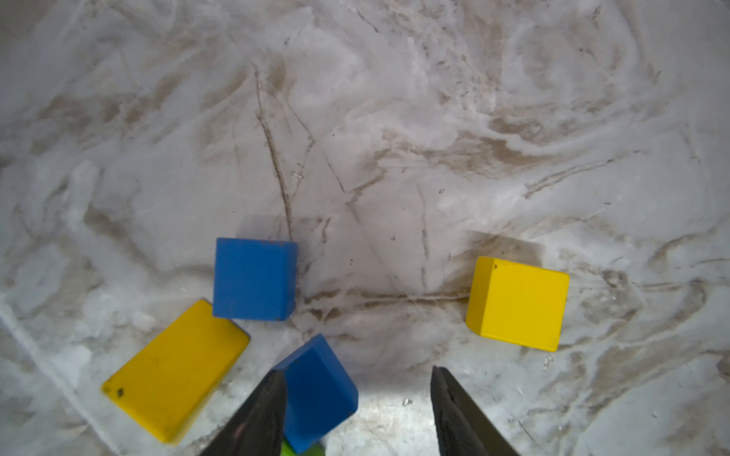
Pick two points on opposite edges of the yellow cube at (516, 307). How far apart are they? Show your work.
Real size ≈ 2.9 cm
Edges: (509, 342), (525, 265)
Apparent size = sqrt((525 - 509)^2 + (342 - 265)^2) = 79 px
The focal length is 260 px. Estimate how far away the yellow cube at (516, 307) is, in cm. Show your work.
Depth = focal length * real size / apparent size = 260 * 2.9 / 79 = 9.5 cm
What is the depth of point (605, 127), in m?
0.115
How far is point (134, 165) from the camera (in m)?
0.119
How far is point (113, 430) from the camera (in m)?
0.119
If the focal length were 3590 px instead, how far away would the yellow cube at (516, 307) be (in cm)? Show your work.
Depth = focal length * real size / apparent size = 3590 * 2.9 / 79 = 131.8 cm
